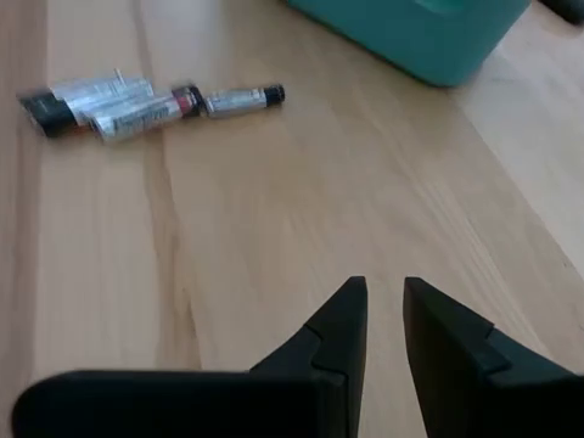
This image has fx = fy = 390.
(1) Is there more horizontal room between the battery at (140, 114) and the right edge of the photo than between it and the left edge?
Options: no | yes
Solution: yes
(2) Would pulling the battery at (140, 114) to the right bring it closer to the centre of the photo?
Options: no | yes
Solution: yes
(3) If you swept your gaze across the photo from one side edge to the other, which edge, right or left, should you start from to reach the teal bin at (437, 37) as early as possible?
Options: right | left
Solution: right
